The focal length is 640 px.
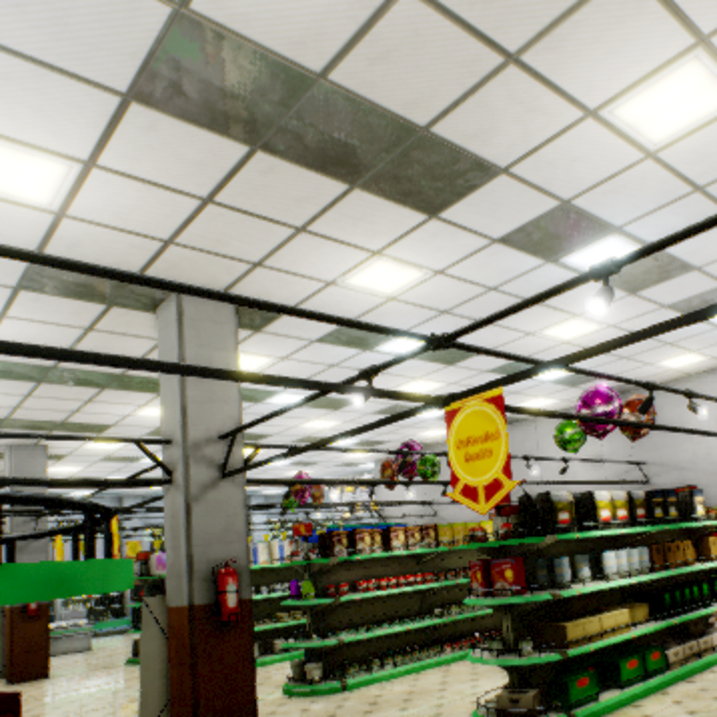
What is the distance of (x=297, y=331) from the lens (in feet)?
30.0

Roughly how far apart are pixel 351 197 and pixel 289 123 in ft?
3.48

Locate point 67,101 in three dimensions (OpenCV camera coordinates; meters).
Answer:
(-1.82, -1.60, 4.86)

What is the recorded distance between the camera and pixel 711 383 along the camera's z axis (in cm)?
1225

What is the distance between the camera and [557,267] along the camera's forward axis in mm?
7456

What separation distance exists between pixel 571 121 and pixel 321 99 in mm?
1863

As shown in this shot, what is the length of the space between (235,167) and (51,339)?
4.72 m

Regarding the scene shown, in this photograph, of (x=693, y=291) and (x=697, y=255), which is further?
(x=693, y=291)

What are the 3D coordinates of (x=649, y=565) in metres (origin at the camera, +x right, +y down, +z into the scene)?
(3.63, 2.56, 7.23)

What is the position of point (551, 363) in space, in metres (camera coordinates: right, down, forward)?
(1.17, 0.04, 3.74)

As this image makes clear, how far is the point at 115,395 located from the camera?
38.5 feet

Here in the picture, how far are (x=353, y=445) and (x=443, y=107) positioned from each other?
13847 mm

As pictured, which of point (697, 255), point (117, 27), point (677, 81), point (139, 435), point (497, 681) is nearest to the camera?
point (117, 27)

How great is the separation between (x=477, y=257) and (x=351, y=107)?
2.71m

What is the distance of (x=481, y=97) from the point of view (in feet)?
15.7

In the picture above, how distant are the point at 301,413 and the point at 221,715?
7828 mm

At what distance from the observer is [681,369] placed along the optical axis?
39.8ft

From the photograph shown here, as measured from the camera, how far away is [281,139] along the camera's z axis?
5227 mm

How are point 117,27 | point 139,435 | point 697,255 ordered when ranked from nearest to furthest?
point 117,27 < point 697,255 < point 139,435

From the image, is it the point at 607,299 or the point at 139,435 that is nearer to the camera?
the point at 607,299

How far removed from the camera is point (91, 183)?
574 cm

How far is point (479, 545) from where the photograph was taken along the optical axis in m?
6.36

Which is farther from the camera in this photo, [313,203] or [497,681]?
[497,681]
